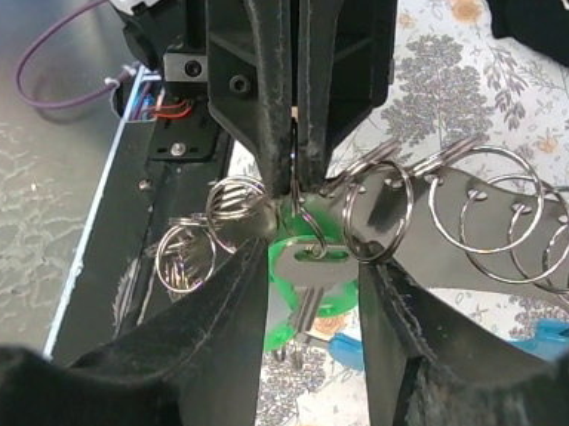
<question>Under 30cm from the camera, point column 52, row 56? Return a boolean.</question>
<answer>false</answer>
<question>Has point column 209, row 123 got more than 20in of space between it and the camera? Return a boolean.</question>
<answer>true</answer>
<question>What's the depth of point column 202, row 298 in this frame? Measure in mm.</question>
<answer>104</answer>
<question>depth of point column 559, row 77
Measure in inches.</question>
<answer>21.4</answer>
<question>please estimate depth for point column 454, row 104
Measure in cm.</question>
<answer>55.5</answer>
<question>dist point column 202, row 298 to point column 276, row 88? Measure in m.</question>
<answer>0.052</answer>
